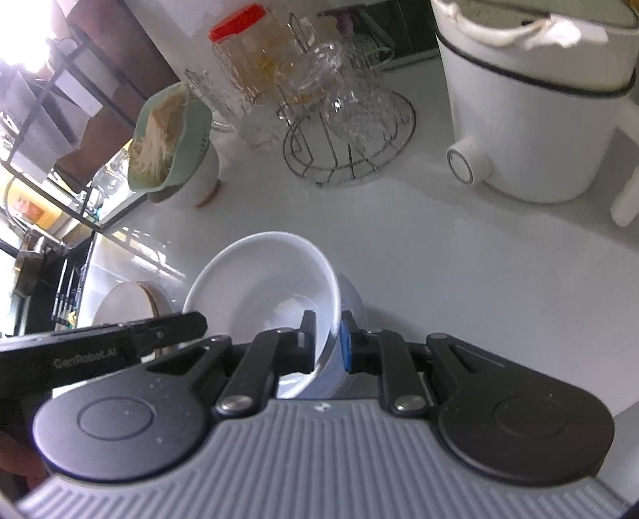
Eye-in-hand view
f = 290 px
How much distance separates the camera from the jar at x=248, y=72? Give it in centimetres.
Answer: 32.4 cm
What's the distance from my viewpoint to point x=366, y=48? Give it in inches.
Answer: 11.3 in
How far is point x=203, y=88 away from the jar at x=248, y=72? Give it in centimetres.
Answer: 6.1 cm
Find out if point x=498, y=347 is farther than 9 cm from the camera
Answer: Yes
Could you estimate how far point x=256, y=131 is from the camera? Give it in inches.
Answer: 14.6 in
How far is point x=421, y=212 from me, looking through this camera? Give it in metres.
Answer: 0.261 m
